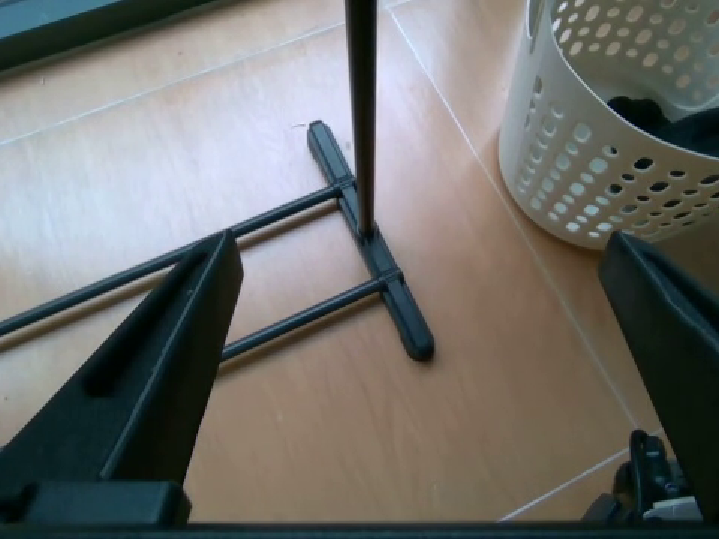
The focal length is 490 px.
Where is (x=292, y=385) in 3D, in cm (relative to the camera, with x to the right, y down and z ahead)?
(-9.7, 17.1, 72.9)

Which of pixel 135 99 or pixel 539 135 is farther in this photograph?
pixel 135 99

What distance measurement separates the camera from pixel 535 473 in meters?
0.670

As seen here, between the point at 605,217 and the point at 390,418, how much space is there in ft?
1.335

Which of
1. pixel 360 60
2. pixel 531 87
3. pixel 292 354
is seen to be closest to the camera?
pixel 360 60

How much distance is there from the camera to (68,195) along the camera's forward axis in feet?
2.730

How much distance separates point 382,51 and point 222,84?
0.303 metres

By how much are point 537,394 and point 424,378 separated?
0.168 meters

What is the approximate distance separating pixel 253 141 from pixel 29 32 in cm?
41.3

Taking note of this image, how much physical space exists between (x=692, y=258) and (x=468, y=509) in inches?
21.51

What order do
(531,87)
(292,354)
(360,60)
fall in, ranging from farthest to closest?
(292,354) → (531,87) → (360,60)

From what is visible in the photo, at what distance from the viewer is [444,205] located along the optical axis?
81.8 cm

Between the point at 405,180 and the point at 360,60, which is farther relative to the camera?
the point at 405,180

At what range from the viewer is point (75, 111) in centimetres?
87.5

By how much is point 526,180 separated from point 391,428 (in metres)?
0.414

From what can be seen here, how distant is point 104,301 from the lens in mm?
768

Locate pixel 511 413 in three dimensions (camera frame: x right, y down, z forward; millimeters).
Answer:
(222, 211, 701)

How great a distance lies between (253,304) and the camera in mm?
770

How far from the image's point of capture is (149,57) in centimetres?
90.5

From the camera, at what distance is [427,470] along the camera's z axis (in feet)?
2.229

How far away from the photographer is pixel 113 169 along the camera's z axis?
2.766 ft

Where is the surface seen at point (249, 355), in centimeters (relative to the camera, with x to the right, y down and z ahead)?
(-16.4, 12.9, 74.5)
